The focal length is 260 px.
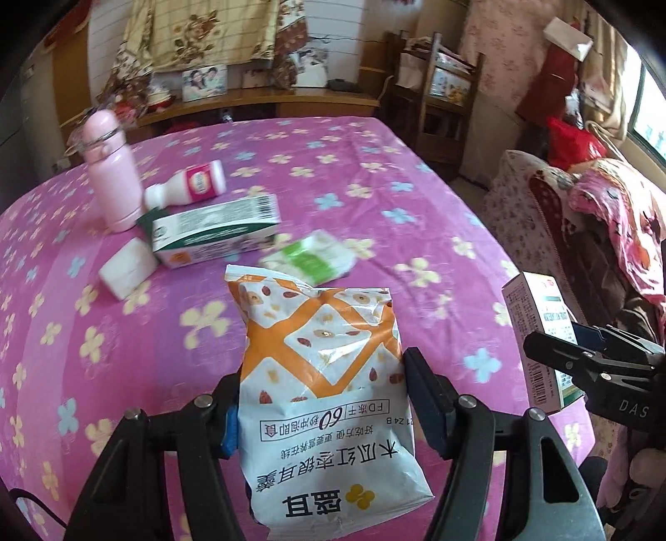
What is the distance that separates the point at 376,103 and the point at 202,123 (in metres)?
0.957

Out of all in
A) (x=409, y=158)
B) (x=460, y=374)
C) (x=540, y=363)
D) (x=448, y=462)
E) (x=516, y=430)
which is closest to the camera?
(x=516, y=430)

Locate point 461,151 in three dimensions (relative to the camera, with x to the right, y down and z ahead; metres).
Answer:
(0.768, -0.803, 1.228)

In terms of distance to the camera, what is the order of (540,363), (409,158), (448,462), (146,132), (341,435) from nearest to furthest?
(341,435), (540,363), (448,462), (409,158), (146,132)

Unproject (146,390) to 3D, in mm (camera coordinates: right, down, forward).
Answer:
(-149, 83, 152)

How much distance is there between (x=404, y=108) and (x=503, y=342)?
4.608 feet

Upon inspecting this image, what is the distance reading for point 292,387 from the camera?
8.8 centimetres

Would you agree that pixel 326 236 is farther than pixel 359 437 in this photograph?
Yes

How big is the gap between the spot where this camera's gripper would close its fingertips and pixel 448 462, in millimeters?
134

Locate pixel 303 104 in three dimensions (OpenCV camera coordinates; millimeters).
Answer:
(-149, -930, 1065)

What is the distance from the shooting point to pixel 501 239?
2.731 feet

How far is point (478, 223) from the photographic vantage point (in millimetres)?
348

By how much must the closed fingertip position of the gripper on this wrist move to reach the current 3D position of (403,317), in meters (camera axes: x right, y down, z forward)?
(0.065, -0.006, 0.094)

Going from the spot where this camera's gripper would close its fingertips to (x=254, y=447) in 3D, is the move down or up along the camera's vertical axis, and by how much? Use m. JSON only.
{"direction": "down", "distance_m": 0.023}

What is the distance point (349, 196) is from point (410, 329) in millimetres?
206

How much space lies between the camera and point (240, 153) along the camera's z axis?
40.4cm

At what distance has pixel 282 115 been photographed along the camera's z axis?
108.2 centimetres

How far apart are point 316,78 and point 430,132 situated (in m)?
0.756

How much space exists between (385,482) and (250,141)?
559mm

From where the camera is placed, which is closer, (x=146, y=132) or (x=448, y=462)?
(x=448, y=462)

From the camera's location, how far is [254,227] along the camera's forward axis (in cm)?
21.6

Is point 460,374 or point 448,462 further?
point 460,374

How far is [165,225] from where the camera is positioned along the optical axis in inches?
7.57

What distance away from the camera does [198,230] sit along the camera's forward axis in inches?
7.79

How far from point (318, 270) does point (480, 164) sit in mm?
1634

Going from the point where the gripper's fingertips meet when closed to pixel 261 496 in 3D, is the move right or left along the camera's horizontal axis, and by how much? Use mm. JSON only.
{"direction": "left", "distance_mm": 25}

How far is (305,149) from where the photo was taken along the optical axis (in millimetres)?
433
